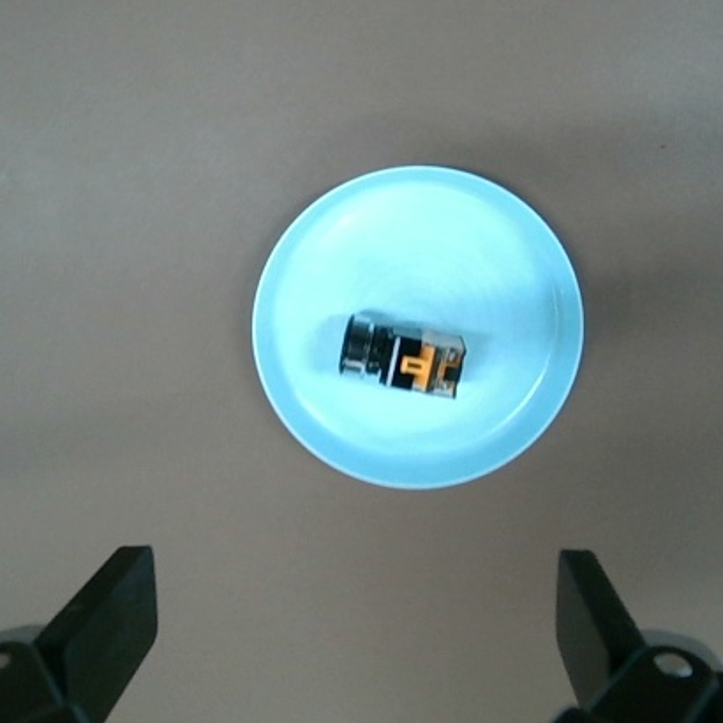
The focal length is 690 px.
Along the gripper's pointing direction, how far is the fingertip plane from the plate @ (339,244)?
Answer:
Looks like 22.8 cm.
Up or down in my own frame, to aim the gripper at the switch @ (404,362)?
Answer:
It's up.
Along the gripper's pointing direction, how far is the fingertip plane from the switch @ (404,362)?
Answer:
Looks like 20.7 cm.
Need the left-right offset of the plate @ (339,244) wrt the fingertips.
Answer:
That's 2.3 cm to the left.
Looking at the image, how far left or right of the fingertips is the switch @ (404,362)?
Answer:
1.3 cm to the right, more or less.
